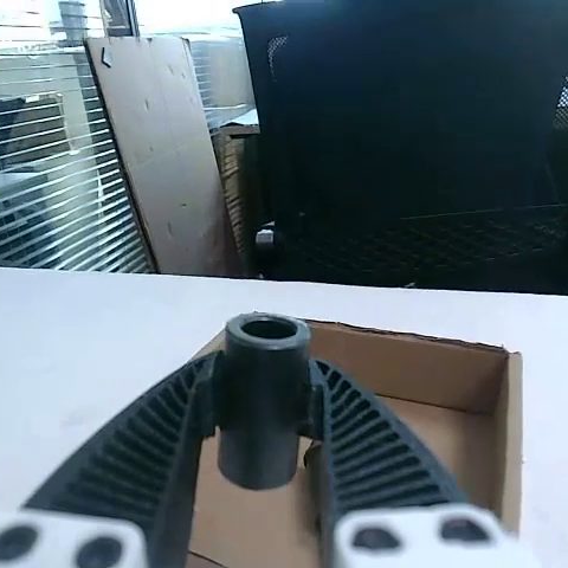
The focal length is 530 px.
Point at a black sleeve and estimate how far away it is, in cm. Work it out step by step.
Position in the image: (265, 417)
Edges: (256, 488), (269, 314)
Size in the image = √((269 - 256)² + (488 - 314)²) = 174 px
Physical size ≈ 4.1 cm
Distance = focal length · physical size / size in the image = 530 · 4.1 / 174 = 12.5 cm
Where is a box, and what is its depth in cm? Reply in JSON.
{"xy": [427, 366], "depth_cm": 28.1}
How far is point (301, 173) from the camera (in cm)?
74.3
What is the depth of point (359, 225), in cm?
74.5
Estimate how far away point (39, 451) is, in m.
0.29
